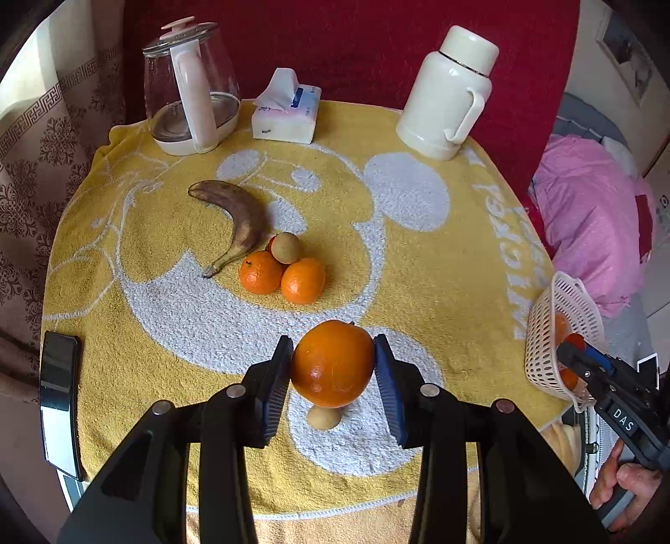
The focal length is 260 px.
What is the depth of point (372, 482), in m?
0.174
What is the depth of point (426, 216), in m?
0.325
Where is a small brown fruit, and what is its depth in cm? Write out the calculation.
Location: (287, 248)
Endpoints: (279, 234), (293, 262)
Size in the image = √((293 − 279)² + (262 − 234)²) = 31 px
Actual size ≈ 2.8 cm
Distance = focal length × actual size ÷ size in the image = 260 × 2.8 ÷ 31 = 23.5 cm
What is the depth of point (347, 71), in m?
0.621
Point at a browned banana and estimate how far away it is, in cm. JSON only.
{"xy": [241, 222], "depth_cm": 24.9}
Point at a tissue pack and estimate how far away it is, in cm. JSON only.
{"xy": [287, 111], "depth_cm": 31.0}
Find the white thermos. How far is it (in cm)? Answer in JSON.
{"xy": [450, 94], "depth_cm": 28.7}
